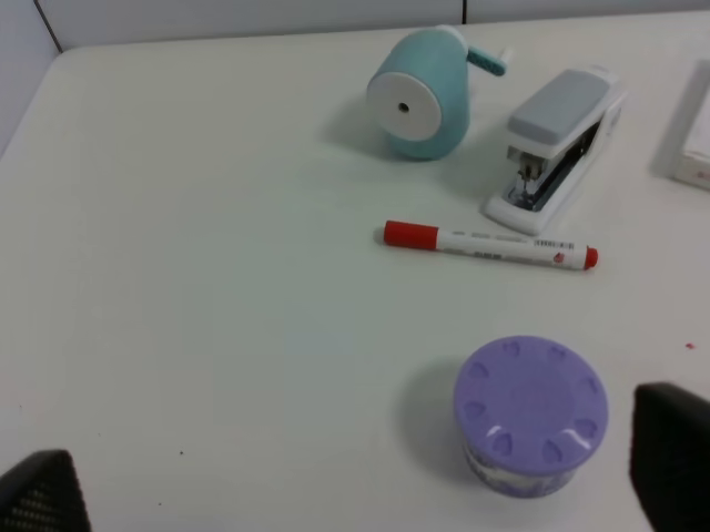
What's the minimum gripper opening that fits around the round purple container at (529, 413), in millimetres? It measures about 76 mm.
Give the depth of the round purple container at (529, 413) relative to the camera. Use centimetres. 34.1 cm.
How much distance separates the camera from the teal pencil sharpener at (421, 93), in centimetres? 47.8 cm.
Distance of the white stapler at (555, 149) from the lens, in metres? Looks like 0.437 m.
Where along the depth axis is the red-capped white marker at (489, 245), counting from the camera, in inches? That's 18.4 in.
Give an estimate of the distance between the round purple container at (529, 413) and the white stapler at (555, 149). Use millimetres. roughly 183 mm
